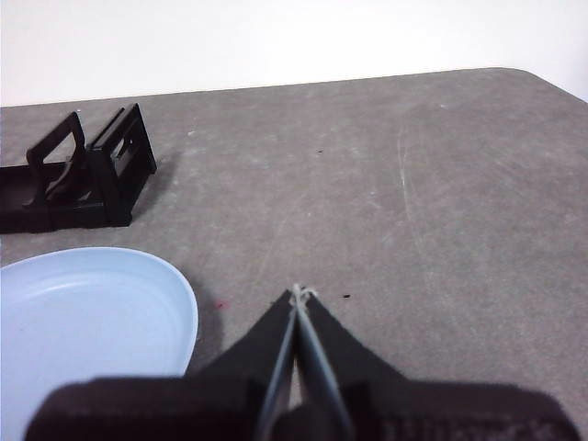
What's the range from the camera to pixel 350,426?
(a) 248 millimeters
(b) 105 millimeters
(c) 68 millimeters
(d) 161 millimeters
c
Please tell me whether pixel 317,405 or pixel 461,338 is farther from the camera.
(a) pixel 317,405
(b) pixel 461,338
b
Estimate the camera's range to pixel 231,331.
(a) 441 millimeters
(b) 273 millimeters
b
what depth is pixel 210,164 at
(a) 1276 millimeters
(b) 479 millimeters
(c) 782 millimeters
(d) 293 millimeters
b
